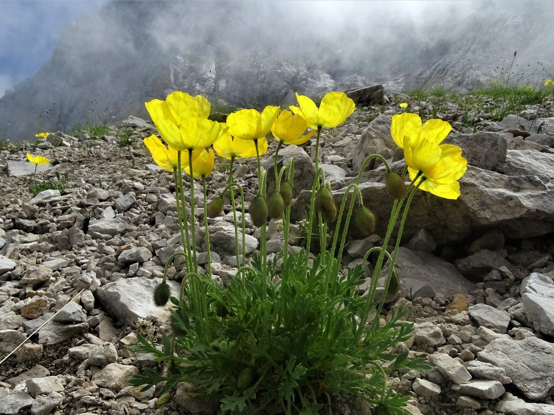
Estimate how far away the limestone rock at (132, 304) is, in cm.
44.0
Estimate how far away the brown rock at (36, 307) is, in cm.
43.4
